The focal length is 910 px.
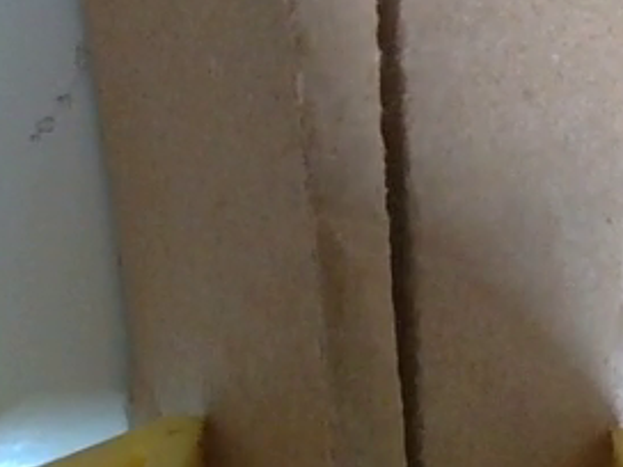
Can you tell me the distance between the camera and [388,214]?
2.82 inches

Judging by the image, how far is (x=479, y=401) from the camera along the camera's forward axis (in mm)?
81

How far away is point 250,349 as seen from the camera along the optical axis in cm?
8.1

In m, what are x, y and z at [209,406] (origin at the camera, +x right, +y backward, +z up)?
(-0.010, -0.093, -0.017)

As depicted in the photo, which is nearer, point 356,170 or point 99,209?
point 356,170

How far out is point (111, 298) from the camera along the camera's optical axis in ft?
0.371

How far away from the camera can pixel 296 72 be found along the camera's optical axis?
65 millimetres

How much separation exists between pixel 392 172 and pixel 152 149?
32 millimetres

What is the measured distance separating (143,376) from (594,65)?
0.210 ft

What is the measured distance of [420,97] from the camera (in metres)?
0.072

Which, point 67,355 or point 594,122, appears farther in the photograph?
point 67,355

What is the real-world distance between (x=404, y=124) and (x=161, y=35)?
0.027 m

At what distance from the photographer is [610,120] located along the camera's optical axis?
3.34 inches

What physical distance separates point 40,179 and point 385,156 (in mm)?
51

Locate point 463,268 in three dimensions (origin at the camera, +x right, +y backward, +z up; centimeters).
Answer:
(1.3, -7.8, -0.3)

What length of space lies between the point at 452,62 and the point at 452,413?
0.030 meters

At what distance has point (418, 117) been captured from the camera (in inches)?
2.83

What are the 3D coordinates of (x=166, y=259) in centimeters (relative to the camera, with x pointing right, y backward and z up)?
(-1.5, -9.7, -0.3)

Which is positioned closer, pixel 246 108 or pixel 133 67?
pixel 246 108

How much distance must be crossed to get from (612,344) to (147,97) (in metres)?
0.053

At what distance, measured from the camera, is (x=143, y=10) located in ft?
0.287
